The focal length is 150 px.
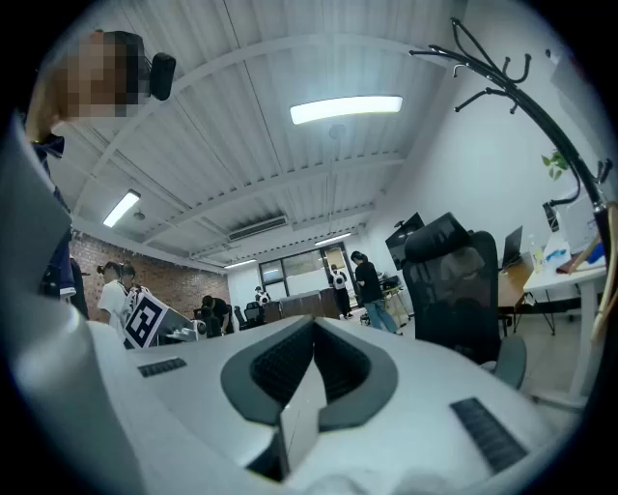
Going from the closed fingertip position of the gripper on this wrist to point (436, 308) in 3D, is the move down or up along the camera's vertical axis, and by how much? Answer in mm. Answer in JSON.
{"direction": "down", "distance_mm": 245}

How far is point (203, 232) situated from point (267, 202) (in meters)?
1.682

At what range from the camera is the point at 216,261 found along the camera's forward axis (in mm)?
3974

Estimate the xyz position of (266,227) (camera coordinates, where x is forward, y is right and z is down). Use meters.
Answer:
(2.941, -0.906, -0.384)

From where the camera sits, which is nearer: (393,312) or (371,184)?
(393,312)

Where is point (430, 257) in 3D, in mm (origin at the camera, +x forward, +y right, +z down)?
(603, 594, 57)

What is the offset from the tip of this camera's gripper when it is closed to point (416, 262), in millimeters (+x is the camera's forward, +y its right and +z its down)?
(568, 573, 34)

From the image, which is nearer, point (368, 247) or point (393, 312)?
point (393, 312)

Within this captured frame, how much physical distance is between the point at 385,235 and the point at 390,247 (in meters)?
0.947

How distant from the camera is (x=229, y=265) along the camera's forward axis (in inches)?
165.98

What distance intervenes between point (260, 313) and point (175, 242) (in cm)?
265.0

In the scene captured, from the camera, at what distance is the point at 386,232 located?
3.469 meters

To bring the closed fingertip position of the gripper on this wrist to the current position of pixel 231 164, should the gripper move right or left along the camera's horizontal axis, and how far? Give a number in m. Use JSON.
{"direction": "left", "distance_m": 1.049}

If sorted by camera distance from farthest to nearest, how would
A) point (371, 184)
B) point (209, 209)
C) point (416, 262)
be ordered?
1. point (371, 184)
2. point (209, 209)
3. point (416, 262)

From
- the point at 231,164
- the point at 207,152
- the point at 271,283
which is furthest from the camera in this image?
the point at 271,283

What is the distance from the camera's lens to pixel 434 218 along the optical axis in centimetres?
183.8

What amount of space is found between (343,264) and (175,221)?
4330 millimetres

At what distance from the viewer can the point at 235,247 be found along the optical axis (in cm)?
347.6

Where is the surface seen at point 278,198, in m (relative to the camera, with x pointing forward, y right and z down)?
(2.663, -0.609, -0.905)

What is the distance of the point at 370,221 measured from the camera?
14.102ft

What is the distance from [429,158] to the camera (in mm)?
1539

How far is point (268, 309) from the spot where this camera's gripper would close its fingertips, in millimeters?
2553

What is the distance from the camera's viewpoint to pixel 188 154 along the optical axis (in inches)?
49.70

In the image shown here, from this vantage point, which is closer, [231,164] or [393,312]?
[231,164]

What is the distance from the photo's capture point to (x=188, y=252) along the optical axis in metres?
3.273

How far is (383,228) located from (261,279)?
382.3cm

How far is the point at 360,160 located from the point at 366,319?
3.035 metres
